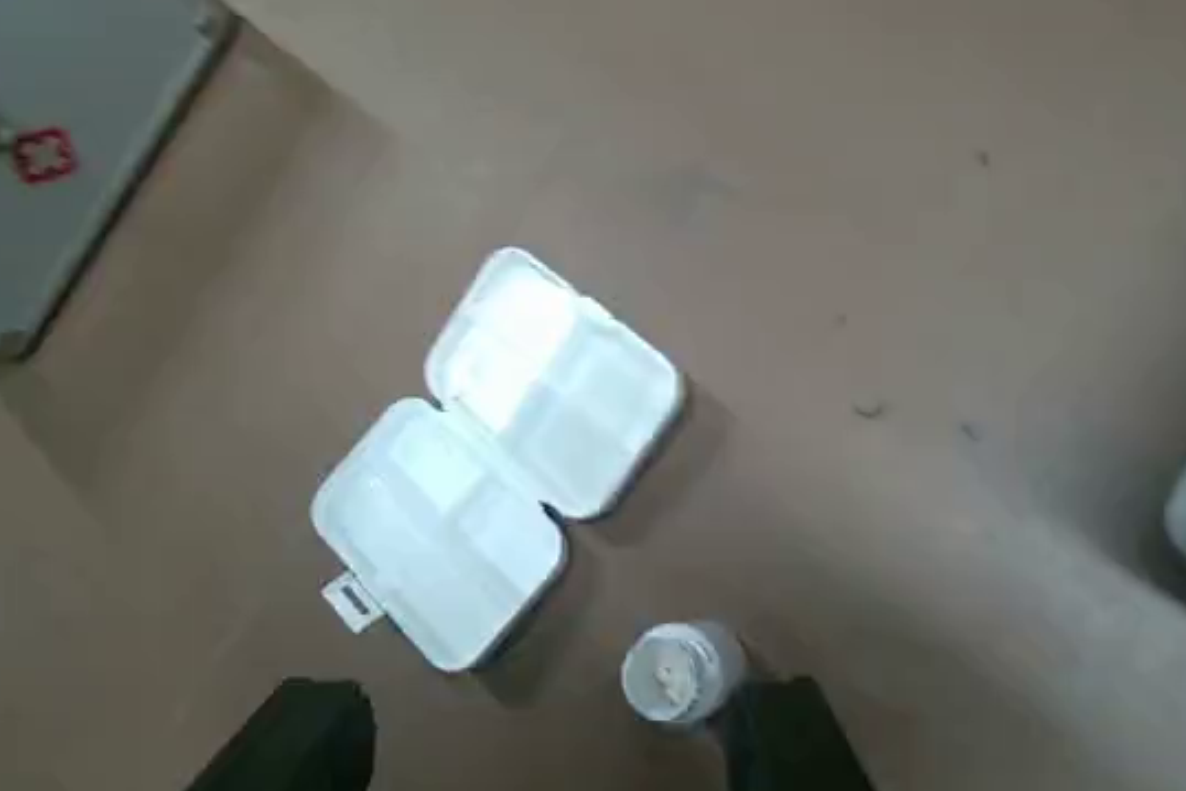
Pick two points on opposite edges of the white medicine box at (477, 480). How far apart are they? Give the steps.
Physical span ~ 15.4 cm
Endpoints: (384, 608), (604, 308)
Span in the image = sqrt((604 - 384)**2 + (608 - 308)**2) = 372 px
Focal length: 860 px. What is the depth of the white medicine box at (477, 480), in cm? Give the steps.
Distance = focal length * physical span / span in the image = 860 * 15.4 / 372 = 35.6 cm
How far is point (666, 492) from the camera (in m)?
0.34
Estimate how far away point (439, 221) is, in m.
0.41
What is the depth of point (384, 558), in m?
0.36
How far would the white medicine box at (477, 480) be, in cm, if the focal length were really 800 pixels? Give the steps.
Distance = focal length * physical span / span in the image = 800 * 15.4 / 372 = 33.1 cm
